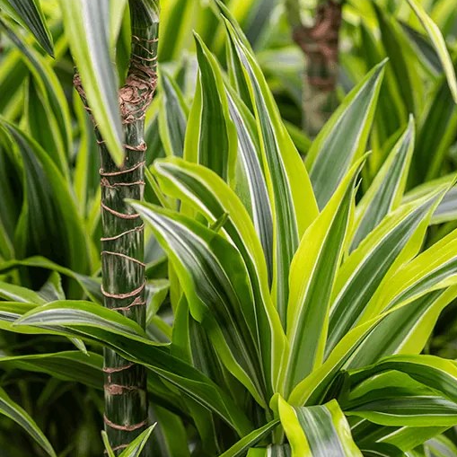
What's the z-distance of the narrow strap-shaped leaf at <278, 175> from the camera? Roughly 87.8 centimetres.
